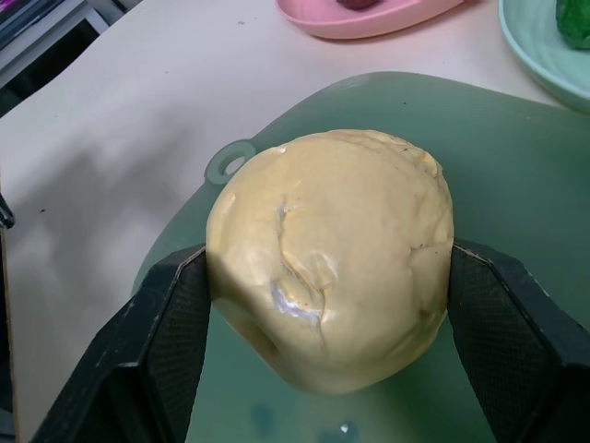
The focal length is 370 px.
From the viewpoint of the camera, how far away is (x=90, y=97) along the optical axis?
1.319 feet

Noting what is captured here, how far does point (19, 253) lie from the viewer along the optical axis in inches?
11.25

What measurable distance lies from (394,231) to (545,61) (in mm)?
134

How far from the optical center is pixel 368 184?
82 mm

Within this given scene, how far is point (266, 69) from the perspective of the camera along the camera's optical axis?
264 mm

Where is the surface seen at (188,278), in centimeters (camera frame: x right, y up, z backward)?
(-2.2, -1.2, -7.9)

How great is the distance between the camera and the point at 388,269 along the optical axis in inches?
2.98

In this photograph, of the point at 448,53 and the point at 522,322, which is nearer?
the point at 522,322

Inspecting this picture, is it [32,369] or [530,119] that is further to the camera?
[32,369]

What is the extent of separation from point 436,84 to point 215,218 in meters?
0.143

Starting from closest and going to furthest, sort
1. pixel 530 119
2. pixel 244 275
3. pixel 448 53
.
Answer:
pixel 244 275 → pixel 530 119 → pixel 448 53

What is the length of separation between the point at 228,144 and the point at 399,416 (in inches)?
7.14

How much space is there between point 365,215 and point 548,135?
0.111 meters

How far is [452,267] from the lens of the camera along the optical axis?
0.088 meters

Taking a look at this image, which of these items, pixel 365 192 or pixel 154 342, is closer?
pixel 154 342

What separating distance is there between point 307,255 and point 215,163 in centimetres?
16.6

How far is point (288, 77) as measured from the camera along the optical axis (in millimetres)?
245

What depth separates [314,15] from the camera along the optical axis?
267 mm

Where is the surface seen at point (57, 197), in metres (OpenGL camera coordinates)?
(-0.200, 0.020, -0.307)

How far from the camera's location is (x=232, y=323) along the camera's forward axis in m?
0.093

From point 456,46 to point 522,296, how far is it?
6.67 inches

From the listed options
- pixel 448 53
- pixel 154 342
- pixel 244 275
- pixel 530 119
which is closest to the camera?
pixel 154 342

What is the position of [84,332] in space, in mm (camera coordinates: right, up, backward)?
(-119, -64, -206)
